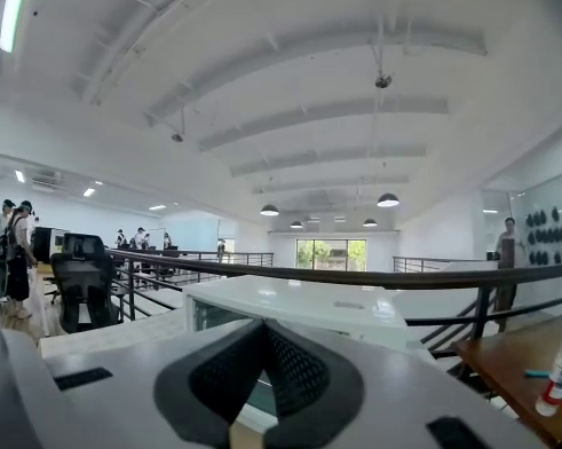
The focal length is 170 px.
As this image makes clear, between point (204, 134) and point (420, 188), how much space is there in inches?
230.94

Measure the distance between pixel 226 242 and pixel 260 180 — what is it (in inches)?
93.51

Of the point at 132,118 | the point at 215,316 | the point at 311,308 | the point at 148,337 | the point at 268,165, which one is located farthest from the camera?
the point at 268,165

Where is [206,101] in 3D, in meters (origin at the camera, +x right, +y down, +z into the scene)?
(-1.307, -2.270, 2.631)

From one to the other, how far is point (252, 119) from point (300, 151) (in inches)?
61.74

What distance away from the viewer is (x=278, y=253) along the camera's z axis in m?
6.208

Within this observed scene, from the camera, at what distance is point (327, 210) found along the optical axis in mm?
6282

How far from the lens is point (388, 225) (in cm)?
573.4

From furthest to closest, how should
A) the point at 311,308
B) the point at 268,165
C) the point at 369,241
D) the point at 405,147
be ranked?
the point at 369,241 → the point at 268,165 → the point at 405,147 → the point at 311,308

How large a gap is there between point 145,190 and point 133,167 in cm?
56.2

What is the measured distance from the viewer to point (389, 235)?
565.6 cm

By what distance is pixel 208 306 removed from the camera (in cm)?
36.9

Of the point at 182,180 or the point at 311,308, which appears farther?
the point at 182,180

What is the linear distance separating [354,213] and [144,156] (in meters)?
6.459

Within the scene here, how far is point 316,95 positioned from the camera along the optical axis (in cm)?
265.6

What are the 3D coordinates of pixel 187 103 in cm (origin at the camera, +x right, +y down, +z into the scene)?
(-156.2, -211.0, 240.3)

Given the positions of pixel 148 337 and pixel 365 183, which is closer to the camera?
pixel 148 337

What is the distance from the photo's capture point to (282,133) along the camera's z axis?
3663mm

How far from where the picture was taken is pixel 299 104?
2.900m

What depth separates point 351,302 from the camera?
0.267 meters

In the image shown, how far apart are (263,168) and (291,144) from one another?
1.183 m

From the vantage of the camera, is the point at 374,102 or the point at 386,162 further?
the point at 386,162

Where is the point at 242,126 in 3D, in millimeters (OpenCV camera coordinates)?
(-826, -2171, 3493)
